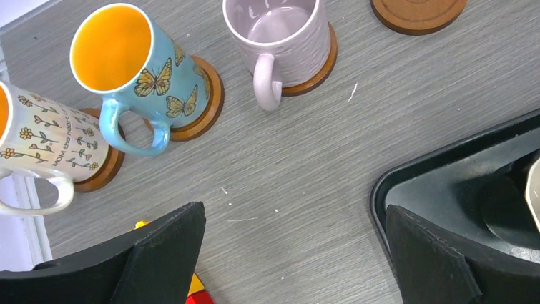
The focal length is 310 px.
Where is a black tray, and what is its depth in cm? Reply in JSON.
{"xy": [433, 185], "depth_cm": 32.1}
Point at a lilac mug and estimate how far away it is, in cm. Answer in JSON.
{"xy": [280, 28], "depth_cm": 36.9}
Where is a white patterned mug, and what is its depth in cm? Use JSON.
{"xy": [52, 146], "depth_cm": 31.1}
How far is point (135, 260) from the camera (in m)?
0.087
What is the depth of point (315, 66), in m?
0.334
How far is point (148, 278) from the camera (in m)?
0.095
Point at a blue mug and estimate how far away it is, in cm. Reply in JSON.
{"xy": [131, 66], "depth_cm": 33.1}
